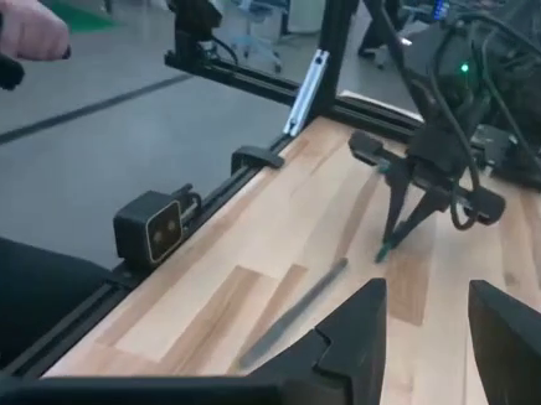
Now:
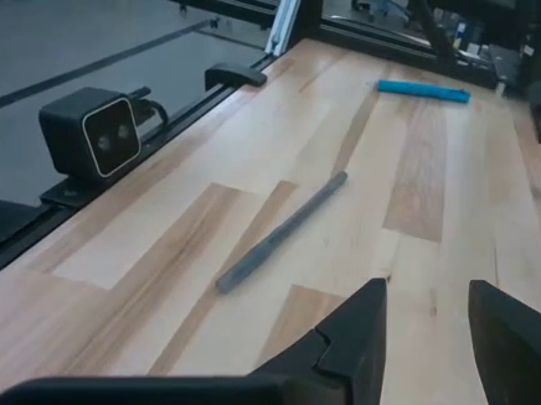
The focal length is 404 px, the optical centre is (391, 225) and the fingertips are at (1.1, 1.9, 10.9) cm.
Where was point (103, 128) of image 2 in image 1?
[158, 225]
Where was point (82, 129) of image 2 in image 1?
[145, 229]
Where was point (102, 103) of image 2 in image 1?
[161, 207]
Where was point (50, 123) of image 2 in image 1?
[122, 224]
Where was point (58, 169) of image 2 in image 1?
[120, 255]
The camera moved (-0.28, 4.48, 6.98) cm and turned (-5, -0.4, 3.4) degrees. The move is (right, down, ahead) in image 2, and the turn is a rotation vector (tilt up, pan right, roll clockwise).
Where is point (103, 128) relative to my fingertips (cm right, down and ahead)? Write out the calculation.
Same point in image 1: (158, 225)
Lens distortion: small
Corrected for the turn = (158, 225) rotated by (5, 0.4, -3.4) degrees = (161, 203)
Disparity in y = 203 - 128 = 75 px
Pixels from centre = 203 - 225 = -22 px
Depth = (focal length * move down - pixels from centre * move ahead) / disparity = (404 * 4.48 - (-22) * 6.98) / 75 = (1809.92 - (-153.56)) / 75 = 1963.48 / 75 = 26.2 cm
Right of the camera ≈ -18.9 cm
Down from the camera ≈ -6.4 cm
Offset = (right, down, depth) - fingertips = (-18.9, -6.4, 26.2) - (1.1, 1.9, 10.9) = (-20.0, -8.3, 15.3) cm
Between the fingers? no
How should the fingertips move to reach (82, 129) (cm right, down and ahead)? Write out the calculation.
Same point in image 1: (145, 229)
Lens distortion: small
Corrected for the turn = (145, 229) rotated by (5, 0.4, -3.4) degrees = (148, 208)
Disparity in y = 208 - 129 = 79 px
Pixels from centre = 208 - 225 = -17 px
Depth = (focal length * move down - pixels from centre * move ahead) / disparity = (404 * 4.48 - (-17) * 6.98) / 79 = (1809.92 - (-118.66)) / 79 = 1928.58 / 79 = 24.4 cm
Right of the camera ≈ -18.9 cm
Down from the camera ≈ -5.9 cm
Offset = (right, down, depth) - fingertips = (-18.9, -5.9, 24.4) - (1.1, 1.9, 10.9) = (-20.0, -7.8, 13.5) cm
Between the fingers? no
